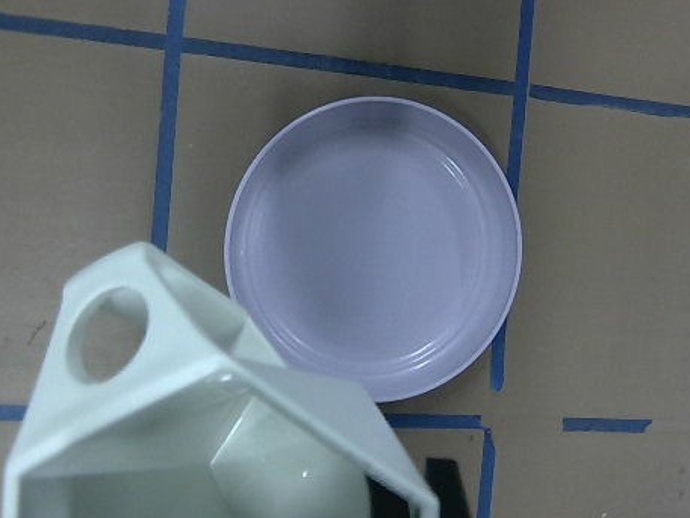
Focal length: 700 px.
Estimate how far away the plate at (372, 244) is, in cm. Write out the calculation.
Physical span ≈ 19.8 cm
Edges: (238, 187), (512, 297)
Apparent span = sqrt((512 - 238)^2 + (297 - 187)^2) = 295 px
Distance from the camera = focal length * physical span / apparent span = 700 * 19.8 / 295 = 47.0 cm
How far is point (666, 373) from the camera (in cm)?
53.5
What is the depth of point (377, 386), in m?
0.47
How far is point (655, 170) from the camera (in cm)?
52.5
